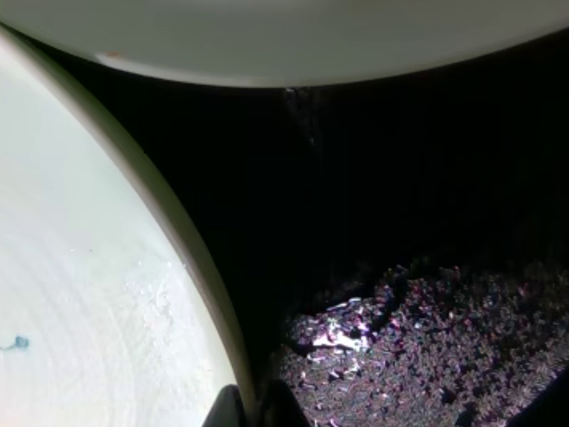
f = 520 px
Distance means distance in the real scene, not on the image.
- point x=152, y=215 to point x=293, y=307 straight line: 3.7 centimeters
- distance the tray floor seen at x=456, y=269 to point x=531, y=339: 2.0 centimeters
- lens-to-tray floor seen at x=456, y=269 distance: 10.2 centimeters
